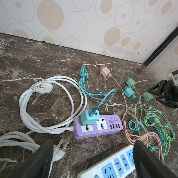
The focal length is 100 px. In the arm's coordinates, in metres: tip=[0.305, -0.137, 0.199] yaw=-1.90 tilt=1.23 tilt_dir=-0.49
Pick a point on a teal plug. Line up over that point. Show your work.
Teal plug: at (89, 117)
Spot straight below the gripper: (57, 169)
Gap right in the image ≈ 0.045 m
Gap up in the image ≈ 0.090 m
Image right, in the arm's axes = (cos(yaw), sin(yaw)) = (cos(-1.90), sin(-1.90)) = (-0.323, -0.946)
Image up, in the arm's axes = (-sin(yaw), cos(yaw)) = (0.946, -0.323)
Move = gap right · image right + gap up · image up = 0.045 · (-0.323, -0.946) + 0.090 · (0.946, -0.323) = (0.071, -0.072) m
New position = tip + move = (0.305, -0.137) + (0.071, -0.072) = (0.376, -0.209) m
Length of the move = √(0.071² + (-0.072)²) = 0.101 m
Lined up before the move (within 0.02 m)? 0.101 ≥ 0.02, so no
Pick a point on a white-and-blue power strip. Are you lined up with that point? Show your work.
White-and-blue power strip: at (112, 164)
Spot straight below the gripper: (57, 169)
Gap right in the image ≈ 0.127 m
Gap up in the image ≈ 0.009 m
Image right, in the arm's axes = (cos(yaw), sin(yaw)) = (cos(-1.90), sin(-1.90)) = (-0.323, -0.946)
Image up, in the arm's axes = (-sin(yaw), cos(yaw)) = (0.946, -0.323)
Move = gap right · image right + gap up · image up = 0.127 · (-0.323, -0.946) + 0.009 · (0.946, -0.323) = (-0.033, -0.123) m
New position = tip + move = (0.305, -0.137) + (-0.033, -0.123) = (0.272, -0.260) m
Length of the move = √((-0.033)² + (-0.123)²) = 0.127 m
Lined up (within 0.02 m)? 0.127 ≥ 0.02, so no
